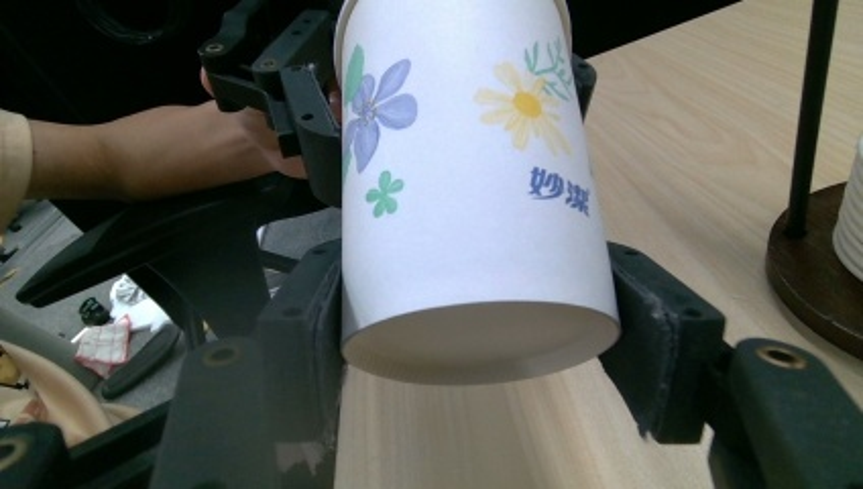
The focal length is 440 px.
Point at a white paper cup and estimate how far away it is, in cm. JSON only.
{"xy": [481, 306], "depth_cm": 6.3}
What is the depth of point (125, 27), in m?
0.994
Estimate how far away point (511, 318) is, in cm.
6.8
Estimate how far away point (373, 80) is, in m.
0.078
